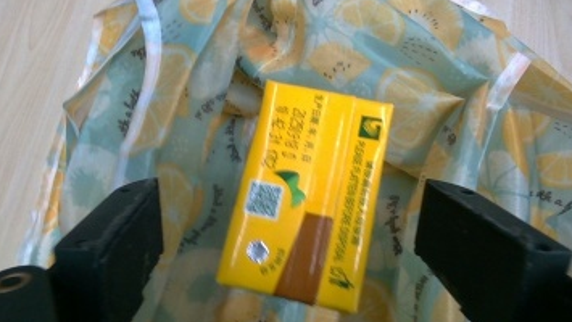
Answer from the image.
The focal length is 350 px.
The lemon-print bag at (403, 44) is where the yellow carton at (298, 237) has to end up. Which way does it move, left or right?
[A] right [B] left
A
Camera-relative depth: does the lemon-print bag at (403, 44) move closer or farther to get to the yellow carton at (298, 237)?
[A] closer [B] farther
A
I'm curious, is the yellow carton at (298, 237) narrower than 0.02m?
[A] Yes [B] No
B
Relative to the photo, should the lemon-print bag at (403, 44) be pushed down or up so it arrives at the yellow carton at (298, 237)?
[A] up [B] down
B
